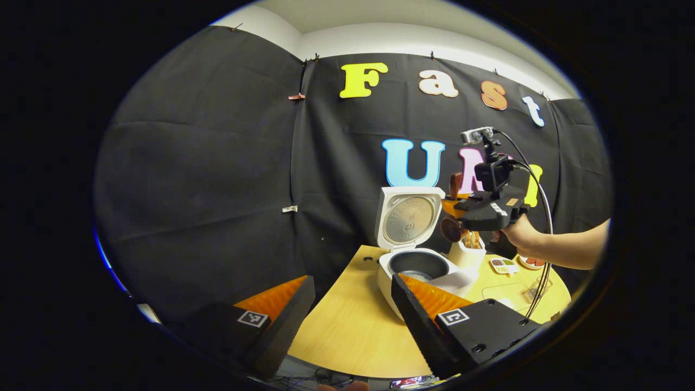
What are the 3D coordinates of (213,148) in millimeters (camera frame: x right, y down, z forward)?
(-495, -211, 467)

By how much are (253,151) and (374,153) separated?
1.922ft

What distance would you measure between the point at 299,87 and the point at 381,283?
4.008 ft

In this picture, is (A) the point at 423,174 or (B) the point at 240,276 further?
(A) the point at 423,174

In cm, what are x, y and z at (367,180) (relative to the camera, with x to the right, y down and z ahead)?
(9.4, -11.4, 89.7)

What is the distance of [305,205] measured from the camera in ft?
3.162

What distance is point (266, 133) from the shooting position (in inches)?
27.53

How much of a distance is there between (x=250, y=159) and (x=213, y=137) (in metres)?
0.213

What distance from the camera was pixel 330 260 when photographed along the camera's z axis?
1.048 m

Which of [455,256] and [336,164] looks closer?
[455,256]

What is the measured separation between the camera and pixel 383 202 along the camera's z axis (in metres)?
0.498

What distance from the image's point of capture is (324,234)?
3.300 feet

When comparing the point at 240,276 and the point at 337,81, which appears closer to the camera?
the point at 240,276

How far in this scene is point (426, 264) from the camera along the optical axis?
1.781 feet

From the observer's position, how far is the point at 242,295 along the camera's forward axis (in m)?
0.581

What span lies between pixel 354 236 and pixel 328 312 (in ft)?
1.889

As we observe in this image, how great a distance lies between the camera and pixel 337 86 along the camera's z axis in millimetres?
811
